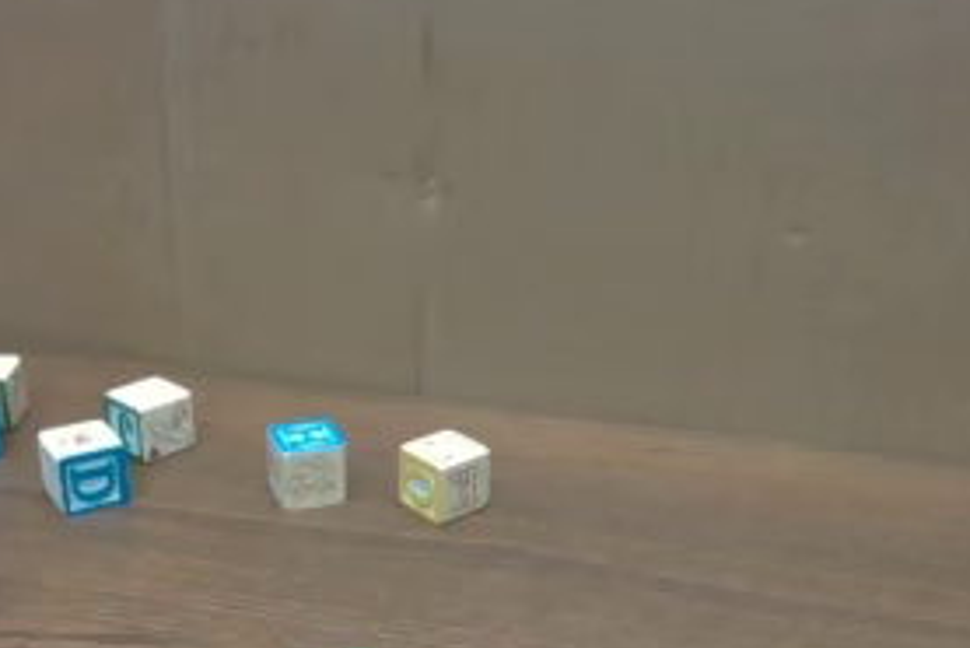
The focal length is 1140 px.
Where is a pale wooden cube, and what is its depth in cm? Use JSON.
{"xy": [442, 460], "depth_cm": 50.9}
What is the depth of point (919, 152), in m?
0.547
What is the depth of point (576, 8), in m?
0.548
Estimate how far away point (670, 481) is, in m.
0.572
